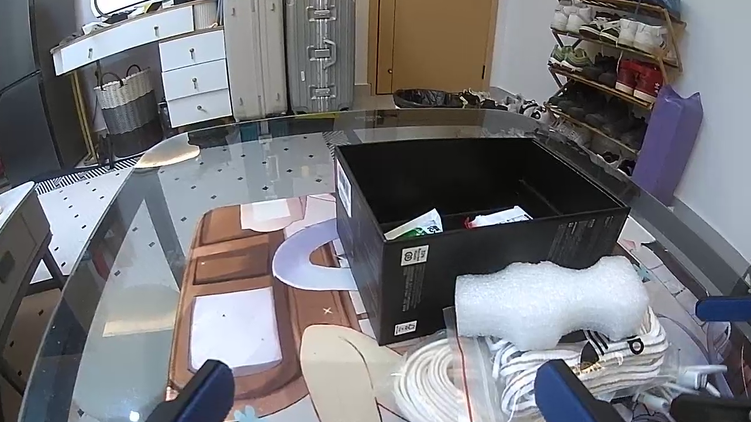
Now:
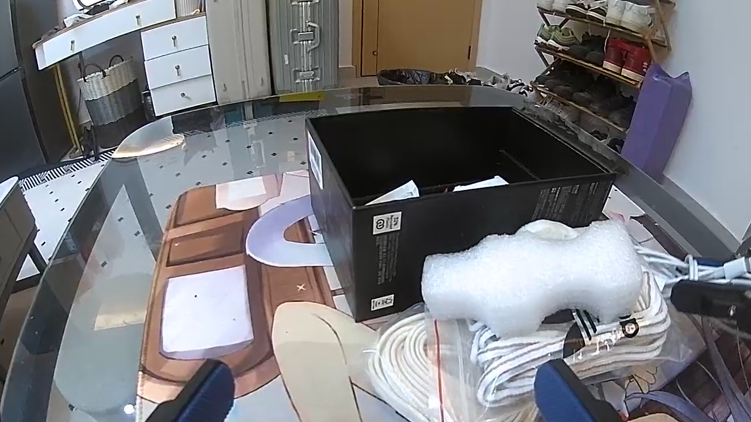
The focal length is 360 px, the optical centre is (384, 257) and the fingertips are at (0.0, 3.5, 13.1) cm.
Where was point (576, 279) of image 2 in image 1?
[592, 299]
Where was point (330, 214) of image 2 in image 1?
[358, 242]
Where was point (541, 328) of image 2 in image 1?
[558, 346]
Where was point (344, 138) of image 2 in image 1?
[373, 168]
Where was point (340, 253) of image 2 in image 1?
[366, 280]
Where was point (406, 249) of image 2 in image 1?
[431, 280]
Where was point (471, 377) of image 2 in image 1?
[490, 400]
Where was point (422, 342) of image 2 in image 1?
[446, 366]
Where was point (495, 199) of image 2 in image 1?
[516, 234]
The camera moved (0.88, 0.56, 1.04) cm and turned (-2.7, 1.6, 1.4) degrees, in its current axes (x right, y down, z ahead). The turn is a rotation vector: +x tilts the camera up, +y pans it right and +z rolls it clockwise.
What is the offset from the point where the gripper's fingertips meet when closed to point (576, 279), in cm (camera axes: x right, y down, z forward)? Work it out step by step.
Match in image 1: (592, 299)
Lens distortion: too large to triangulate
Depth ≈ 12.4 cm
Right of the camera ≈ 7.4 cm
Down from the camera ≈ 0.8 cm
From the fingertips = (right, down, depth) - fingertips = (7.4, 0.8, 12.4) - (0.0, 3.5, 13.1) = (7.4, -2.7, -0.7) cm
Between the fingers? no
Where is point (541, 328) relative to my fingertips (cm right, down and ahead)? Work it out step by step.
Match in image 1: (558, 346)
Lens distortion: too large to triangulate
Depth ≈ 13.2 cm
Right of the camera ≈ 6.3 cm
Down from the camera ≈ 2.8 cm
From the fingertips = (right, down, depth) - fingertips = (6.3, 2.8, 13.2) - (0.0, 3.5, 13.1) = (6.3, -0.7, 0.1) cm
Between the fingers? no
